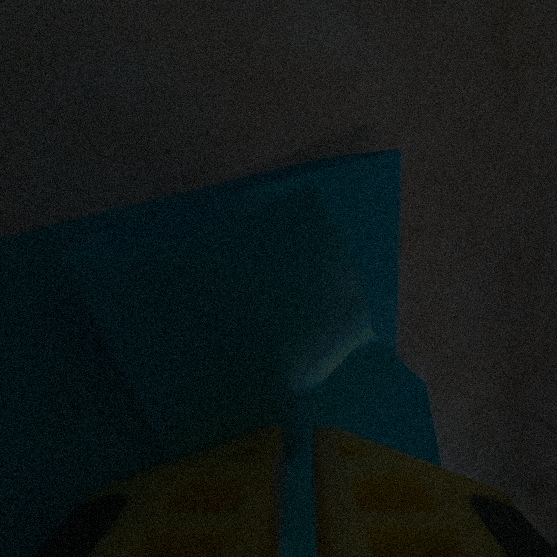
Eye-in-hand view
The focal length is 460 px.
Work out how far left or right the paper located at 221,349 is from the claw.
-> Left: 1.3 cm.
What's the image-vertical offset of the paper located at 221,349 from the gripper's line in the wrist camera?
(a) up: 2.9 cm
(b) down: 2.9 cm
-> a
